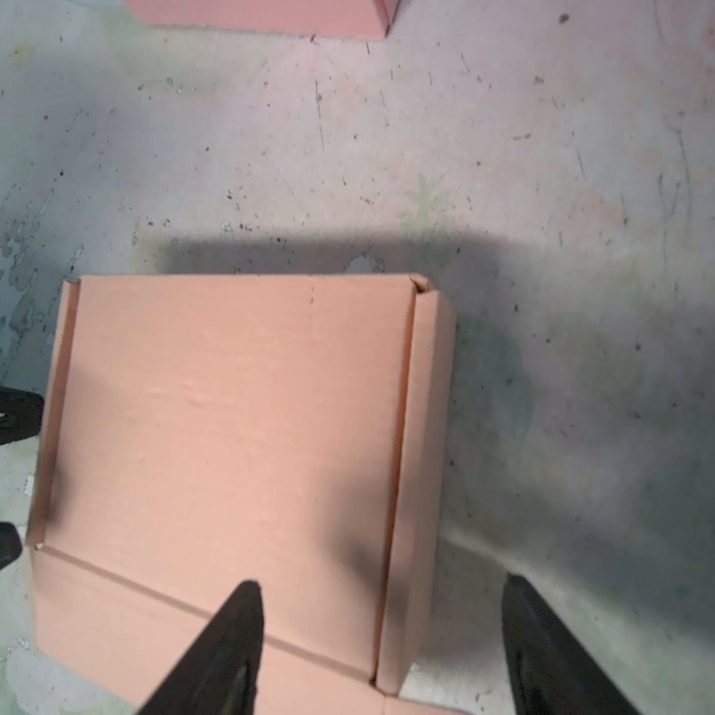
[request] Should the TCP slide left or right to align with the box at (298, 4)?
[reply] Left
[request] Which one, up or down in the camera frame, makes the tool point straight at the box at (298, 4)?
[reply] Up
[request] How far ahead along the tool axis is the box at (298, 4) from the TCP?
[reply] About 5.9 in
